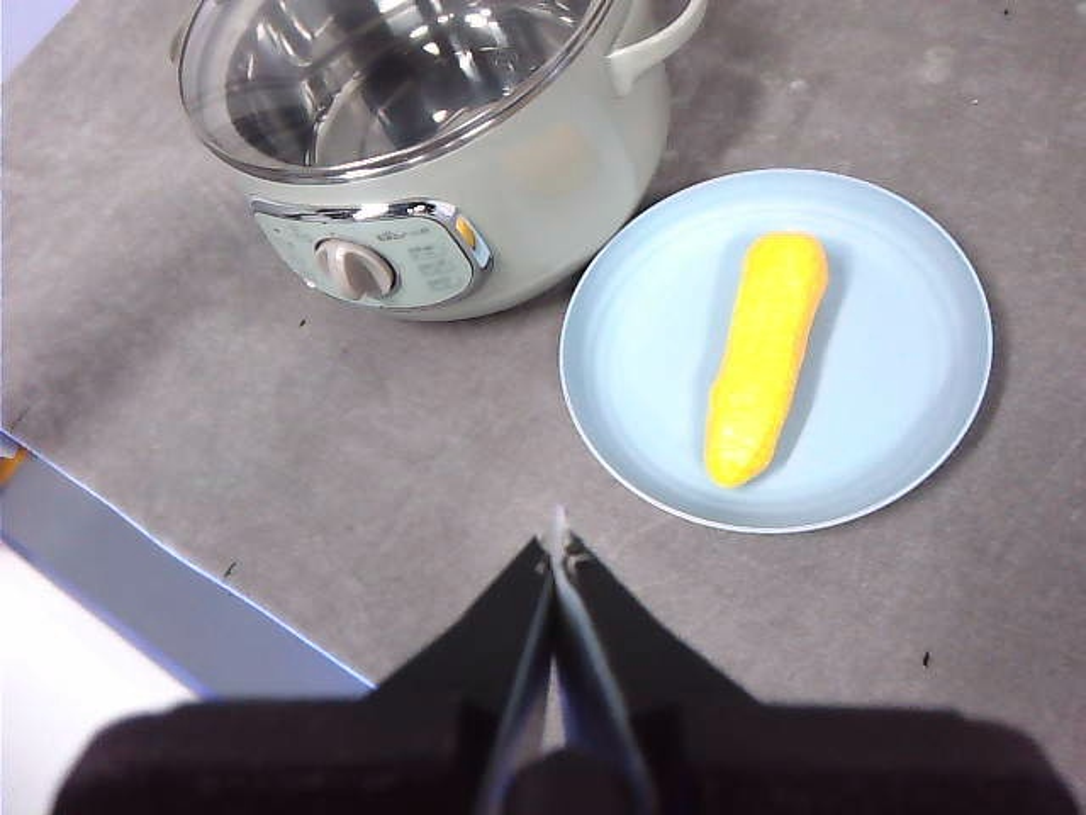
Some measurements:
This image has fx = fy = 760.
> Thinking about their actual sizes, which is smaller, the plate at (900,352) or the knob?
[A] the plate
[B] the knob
B
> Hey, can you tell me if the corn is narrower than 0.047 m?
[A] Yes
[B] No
A
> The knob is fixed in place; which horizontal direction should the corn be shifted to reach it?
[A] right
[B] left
B
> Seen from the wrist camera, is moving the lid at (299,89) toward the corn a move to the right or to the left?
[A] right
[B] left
A
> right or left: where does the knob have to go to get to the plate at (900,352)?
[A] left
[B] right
B
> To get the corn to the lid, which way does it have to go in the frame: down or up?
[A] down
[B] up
B
